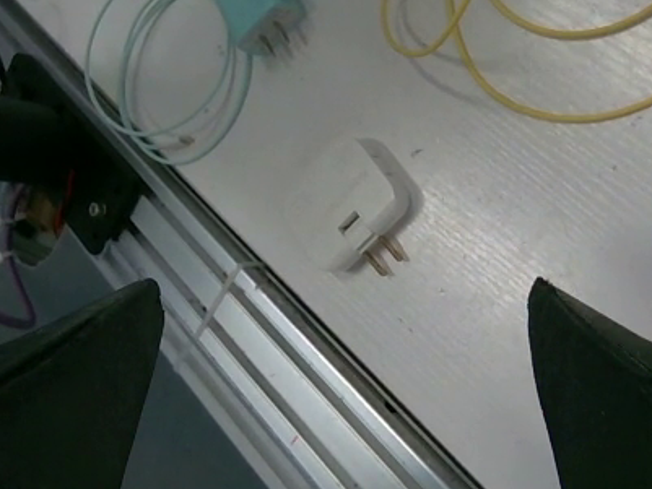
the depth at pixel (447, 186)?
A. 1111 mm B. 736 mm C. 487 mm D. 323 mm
D
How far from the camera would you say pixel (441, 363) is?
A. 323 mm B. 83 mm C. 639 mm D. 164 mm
A
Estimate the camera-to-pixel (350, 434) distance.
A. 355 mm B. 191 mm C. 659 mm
A
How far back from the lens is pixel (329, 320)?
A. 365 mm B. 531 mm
A
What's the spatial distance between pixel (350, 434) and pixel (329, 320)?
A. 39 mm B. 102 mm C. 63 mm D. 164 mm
C
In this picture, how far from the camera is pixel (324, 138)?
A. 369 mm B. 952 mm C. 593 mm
A
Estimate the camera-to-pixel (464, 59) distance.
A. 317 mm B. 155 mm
A
